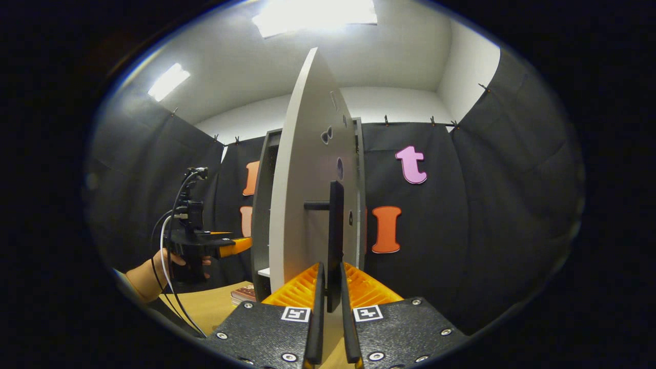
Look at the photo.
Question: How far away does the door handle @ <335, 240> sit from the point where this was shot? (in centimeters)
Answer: 12.4cm

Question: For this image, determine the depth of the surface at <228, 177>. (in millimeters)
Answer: 1008mm

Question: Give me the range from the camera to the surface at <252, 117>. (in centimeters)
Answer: 173.3cm

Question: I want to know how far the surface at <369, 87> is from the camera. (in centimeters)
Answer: 174.5cm

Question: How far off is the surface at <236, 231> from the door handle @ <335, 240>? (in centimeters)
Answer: 96.0cm

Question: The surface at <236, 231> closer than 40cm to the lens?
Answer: no

